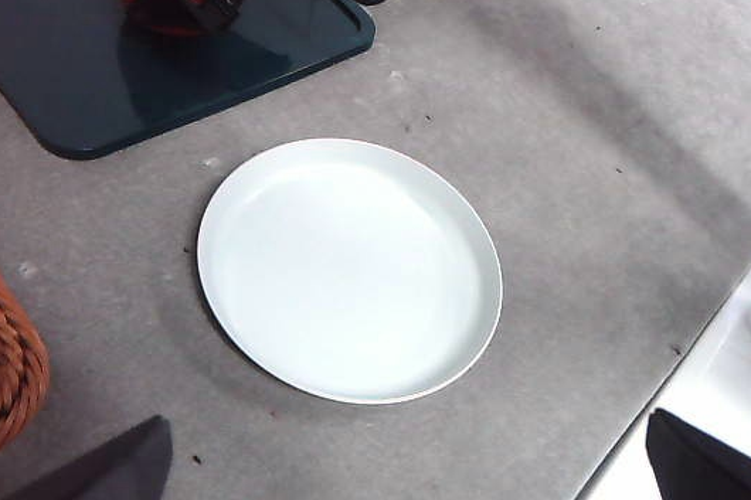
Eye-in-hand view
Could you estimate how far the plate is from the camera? 0.403 meters
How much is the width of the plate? 0.188 meters
